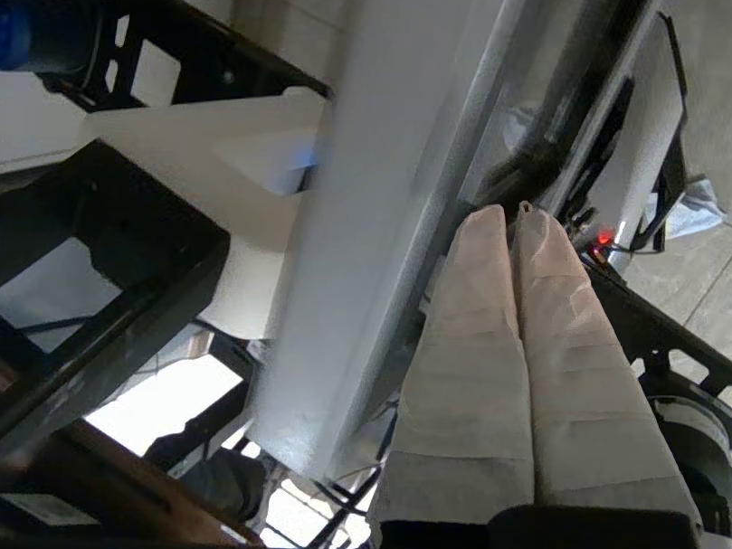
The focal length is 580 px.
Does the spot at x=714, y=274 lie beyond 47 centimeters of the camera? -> Yes.
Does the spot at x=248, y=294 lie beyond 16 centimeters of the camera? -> Yes.
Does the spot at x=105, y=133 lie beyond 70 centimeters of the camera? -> No.
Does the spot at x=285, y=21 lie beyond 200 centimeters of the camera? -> No.
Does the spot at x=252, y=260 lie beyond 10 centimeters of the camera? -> Yes.
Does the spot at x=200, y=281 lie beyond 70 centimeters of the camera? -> No.
